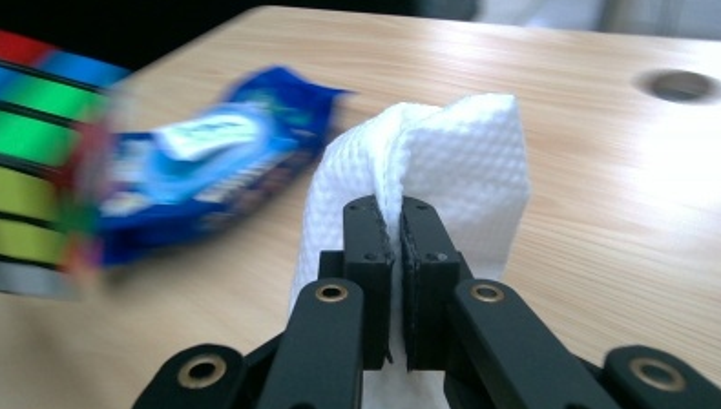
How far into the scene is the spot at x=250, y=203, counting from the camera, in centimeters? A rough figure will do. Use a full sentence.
Relative to the camera, the spot at x=250, y=203 sits at a depth of 26 cm.

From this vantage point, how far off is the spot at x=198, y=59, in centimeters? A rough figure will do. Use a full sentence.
The spot at x=198, y=59 has a depth from the camera of 51 cm.

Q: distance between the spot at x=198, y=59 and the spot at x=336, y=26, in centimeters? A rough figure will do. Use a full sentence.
The spot at x=198, y=59 and the spot at x=336, y=26 are 18 cm apart.

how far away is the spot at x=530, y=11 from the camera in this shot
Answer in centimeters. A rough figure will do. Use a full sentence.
The camera is separated from the spot at x=530, y=11 by 194 cm.

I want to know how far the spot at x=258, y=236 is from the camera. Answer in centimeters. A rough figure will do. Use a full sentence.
The depth at the spot at x=258, y=236 is 26 cm.

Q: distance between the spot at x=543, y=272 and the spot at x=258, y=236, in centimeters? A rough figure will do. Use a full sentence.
The distance separating the spot at x=543, y=272 and the spot at x=258, y=236 is roughly 17 cm.

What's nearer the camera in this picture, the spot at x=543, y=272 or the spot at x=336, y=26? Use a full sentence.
Comparing the spot at x=543, y=272 and the spot at x=336, y=26, the smaller distance from the camera belongs to the spot at x=543, y=272.

